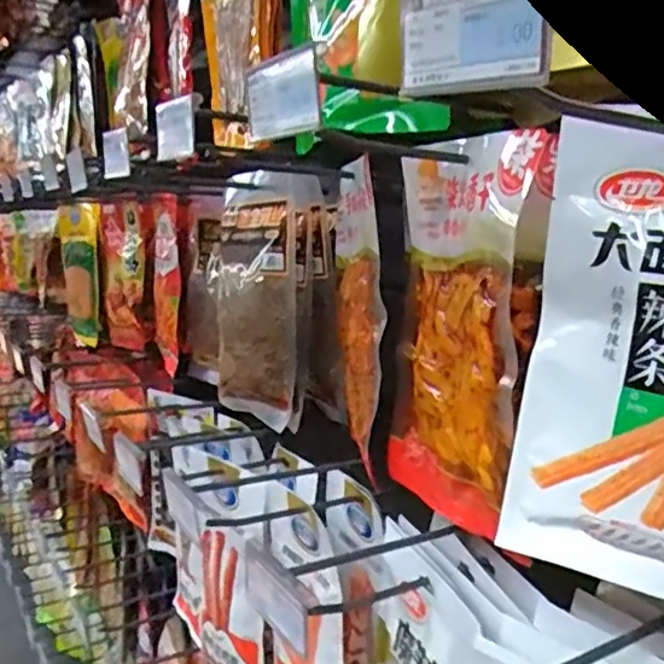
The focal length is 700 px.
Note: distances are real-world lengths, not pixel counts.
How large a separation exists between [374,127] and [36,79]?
132.2 centimetres

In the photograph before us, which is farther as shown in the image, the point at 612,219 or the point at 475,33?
the point at 612,219

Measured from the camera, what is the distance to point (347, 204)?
62.4cm

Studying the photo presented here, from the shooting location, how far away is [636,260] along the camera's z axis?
35.0cm

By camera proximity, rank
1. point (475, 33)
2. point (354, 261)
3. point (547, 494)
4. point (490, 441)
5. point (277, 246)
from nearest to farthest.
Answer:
point (475, 33) → point (547, 494) → point (490, 441) → point (354, 261) → point (277, 246)

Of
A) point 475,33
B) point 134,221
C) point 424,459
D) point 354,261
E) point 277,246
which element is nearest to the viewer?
point 475,33

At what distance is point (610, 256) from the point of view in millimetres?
356

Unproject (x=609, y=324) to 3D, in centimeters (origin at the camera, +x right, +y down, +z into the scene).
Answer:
(14.3, -0.4, 36.1)

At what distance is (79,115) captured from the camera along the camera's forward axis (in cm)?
147.1

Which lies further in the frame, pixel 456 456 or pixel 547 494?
pixel 456 456

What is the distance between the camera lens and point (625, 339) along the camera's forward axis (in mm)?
354

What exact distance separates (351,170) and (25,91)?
4.403 feet

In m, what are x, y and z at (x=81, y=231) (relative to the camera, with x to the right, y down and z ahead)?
(-0.432, -0.174, 1.207)

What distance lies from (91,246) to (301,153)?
664 millimetres

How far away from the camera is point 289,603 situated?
0.433m

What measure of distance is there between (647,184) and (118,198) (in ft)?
3.123

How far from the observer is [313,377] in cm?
74.6

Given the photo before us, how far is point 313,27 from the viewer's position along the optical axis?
0.653 meters

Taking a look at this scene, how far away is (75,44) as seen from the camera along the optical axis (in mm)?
1361

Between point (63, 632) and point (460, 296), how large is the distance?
1426 millimetres

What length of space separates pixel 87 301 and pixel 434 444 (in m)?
0.918

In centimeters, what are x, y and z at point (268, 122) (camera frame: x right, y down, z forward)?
(-3.5, -11.7, 39.1)
